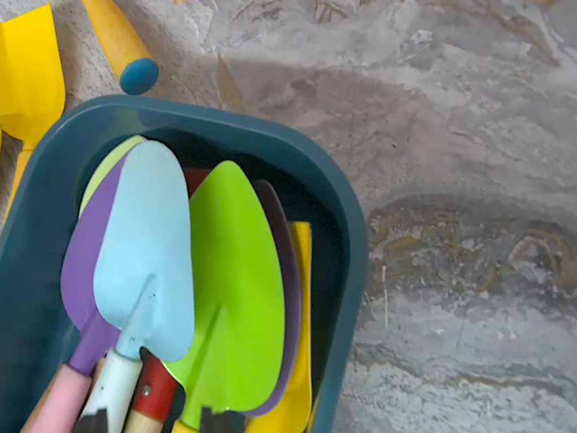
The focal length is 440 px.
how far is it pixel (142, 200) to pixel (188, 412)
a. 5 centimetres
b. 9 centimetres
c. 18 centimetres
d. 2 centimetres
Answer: b. 9 centimetres
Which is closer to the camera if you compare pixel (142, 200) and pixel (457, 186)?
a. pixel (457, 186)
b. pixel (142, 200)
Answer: b. pixel (142, 200)
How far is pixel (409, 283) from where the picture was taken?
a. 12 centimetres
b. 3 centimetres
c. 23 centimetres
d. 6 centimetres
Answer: c. 23 centimetres
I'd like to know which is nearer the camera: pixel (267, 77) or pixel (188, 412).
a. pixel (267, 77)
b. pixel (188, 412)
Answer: b. pixel (188, 412)
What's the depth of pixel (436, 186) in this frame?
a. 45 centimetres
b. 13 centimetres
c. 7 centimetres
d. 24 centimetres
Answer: d. 24 centimetres
